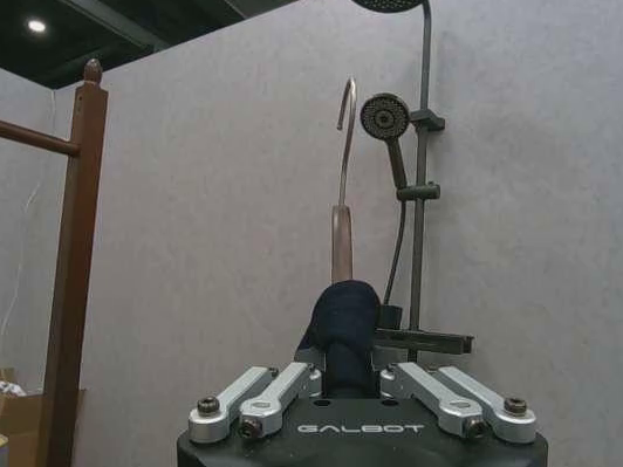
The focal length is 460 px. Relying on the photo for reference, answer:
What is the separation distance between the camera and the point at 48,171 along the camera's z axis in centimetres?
229.3

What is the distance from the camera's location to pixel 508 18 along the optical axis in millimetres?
1162

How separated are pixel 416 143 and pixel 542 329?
56.5cm

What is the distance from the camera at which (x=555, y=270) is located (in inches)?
39.62

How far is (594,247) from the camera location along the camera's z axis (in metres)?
0.97

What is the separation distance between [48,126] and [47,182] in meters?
0.29

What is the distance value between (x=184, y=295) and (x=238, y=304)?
0.848 feet

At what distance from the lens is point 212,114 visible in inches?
67.73

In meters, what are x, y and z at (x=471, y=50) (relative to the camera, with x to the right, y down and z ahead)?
(0.418, -0.477, 1.202)

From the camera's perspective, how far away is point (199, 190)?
1.69m

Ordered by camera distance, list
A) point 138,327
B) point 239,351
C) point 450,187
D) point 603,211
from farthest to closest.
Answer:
point 138,327 > point 239,351 > point 450,187 > point 603,211

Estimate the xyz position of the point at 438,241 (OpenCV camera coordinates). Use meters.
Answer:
(0.325, 0.021, 1.165)

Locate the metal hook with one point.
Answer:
(353,101)

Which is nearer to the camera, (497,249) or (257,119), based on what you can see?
(497,249)

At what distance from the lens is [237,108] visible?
1.65m

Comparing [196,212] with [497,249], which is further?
[196,212]

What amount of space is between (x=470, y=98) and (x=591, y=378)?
0.72 m

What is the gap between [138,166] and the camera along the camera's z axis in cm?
192.0
